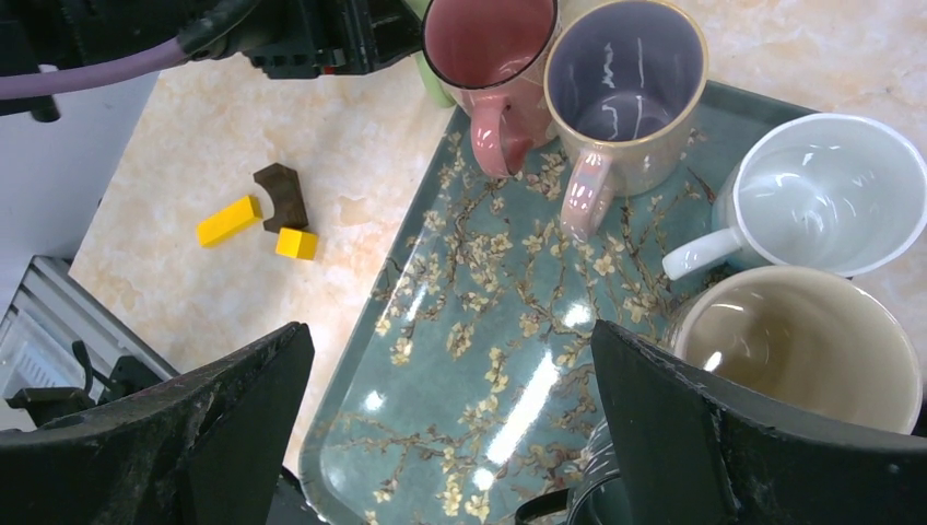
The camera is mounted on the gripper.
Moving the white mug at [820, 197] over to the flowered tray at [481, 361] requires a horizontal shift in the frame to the left.
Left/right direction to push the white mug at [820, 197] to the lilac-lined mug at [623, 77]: left.
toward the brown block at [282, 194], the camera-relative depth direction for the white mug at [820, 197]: farther
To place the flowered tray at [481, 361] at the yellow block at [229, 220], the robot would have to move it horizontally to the left in the image.
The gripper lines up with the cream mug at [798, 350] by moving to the right.
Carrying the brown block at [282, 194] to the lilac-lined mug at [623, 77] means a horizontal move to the right in the frame.
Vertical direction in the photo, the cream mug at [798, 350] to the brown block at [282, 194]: up.
